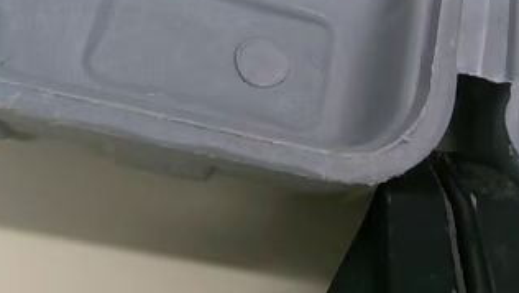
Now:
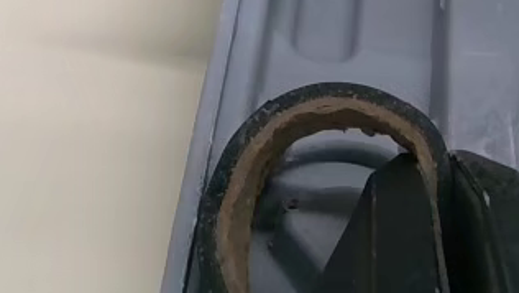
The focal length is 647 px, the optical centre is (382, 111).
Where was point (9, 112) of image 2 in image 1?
out of view
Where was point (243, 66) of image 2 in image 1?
out of view
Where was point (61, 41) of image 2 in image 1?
out of view
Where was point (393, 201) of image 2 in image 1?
on the gripper
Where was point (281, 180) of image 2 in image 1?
out of view
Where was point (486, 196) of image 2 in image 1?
on the gripper
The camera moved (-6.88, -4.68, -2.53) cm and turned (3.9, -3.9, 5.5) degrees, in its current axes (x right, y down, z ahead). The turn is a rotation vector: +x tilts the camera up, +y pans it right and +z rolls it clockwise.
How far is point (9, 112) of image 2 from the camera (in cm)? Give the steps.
Match in image 1: out of view, so can't triangulate
Depth by eye ≈ 12.3 cm
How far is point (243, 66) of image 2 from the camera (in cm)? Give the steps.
Match in image 1: out of view, so can't triangulate
Depth by eye ≈ 11.4 cm
